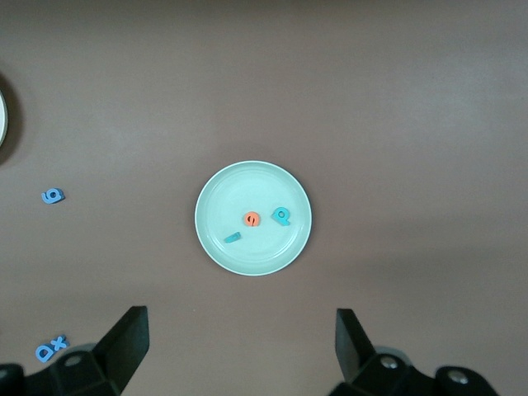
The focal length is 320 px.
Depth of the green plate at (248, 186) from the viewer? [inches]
The green plate at (248, 186) sits about 21.9 inches away.
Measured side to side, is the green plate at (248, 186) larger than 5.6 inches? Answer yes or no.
yes
